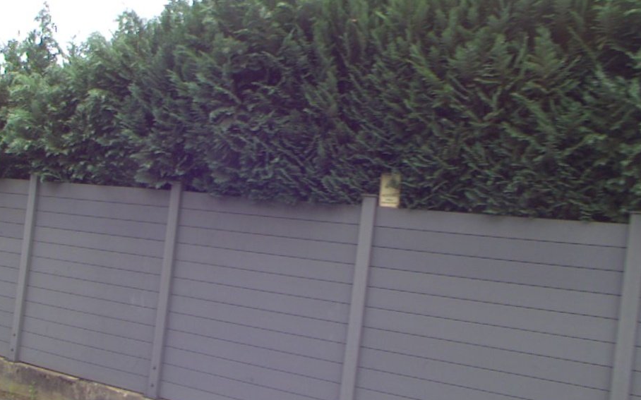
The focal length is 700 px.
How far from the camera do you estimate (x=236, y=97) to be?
18.2 ft

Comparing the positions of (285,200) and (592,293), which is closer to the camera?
(592,293)

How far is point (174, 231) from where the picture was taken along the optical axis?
6.07 meters

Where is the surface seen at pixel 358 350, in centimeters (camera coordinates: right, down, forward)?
(28, 111, 530)

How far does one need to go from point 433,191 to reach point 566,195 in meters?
0.90

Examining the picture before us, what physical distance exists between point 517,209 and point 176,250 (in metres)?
2.84

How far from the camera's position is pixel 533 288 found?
4989 millimetres

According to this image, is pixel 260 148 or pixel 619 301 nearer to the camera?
pixel 619 301

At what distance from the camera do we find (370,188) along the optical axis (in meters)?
5.52

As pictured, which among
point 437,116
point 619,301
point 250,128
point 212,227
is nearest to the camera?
point 619,301

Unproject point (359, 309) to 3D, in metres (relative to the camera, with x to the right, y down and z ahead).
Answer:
(0.28, 0.80, 5.32)

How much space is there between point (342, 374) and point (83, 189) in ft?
10.2

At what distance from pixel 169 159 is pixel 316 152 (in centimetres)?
140

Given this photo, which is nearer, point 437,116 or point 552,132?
point 552,132

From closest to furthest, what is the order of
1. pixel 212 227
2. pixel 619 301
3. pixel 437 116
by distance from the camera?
pixel 619 301
pixel 437 116
pixel 212 227

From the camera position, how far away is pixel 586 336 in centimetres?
481

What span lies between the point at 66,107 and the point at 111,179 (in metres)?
0.85

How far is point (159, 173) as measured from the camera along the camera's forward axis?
642 cm

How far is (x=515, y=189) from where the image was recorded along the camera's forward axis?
16.5 feet

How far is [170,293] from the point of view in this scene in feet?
19.7

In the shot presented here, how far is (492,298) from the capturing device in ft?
16.6

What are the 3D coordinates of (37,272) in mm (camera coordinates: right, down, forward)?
(-2858, 690, 6687)

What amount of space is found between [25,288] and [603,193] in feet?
17.1
